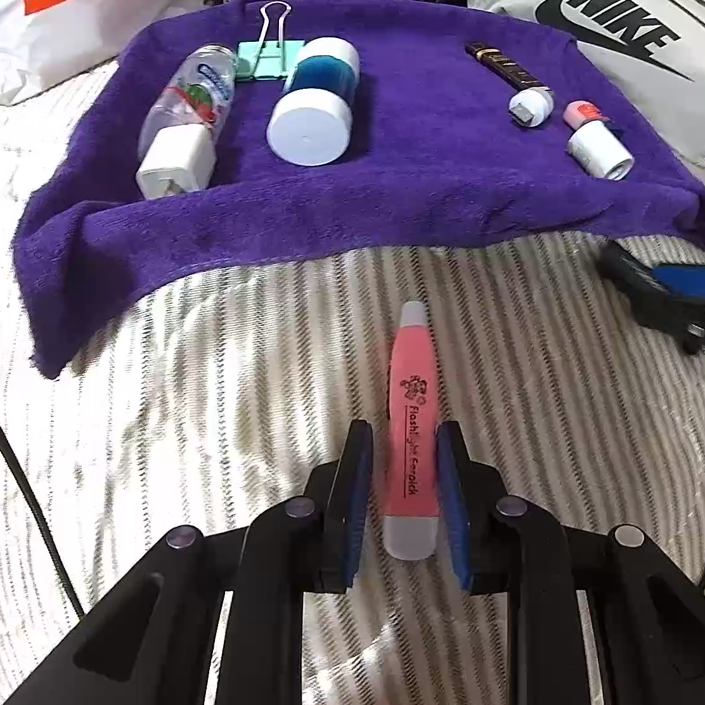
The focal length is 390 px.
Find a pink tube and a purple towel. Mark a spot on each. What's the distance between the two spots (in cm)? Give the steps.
Pink tube: pixel (410, 498), depth ~ 11.1 cm
Purple towel: pixel (417, 84), depth ~ 21.0 cm
Gap across the image ~ 20.9 cm
Depth gap = 21.0 - 11.1 = 9.9 cm
Straight-line distance = sqrt(gap across the image**2 + depth gap**2) = sqrt(20.9**2 + 9.9**2) = 23.1 cm
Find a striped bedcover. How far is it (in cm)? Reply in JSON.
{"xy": [203, 407], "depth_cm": 12.1}
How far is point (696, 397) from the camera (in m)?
0.159
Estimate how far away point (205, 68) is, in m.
0.143
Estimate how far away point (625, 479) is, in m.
0.135
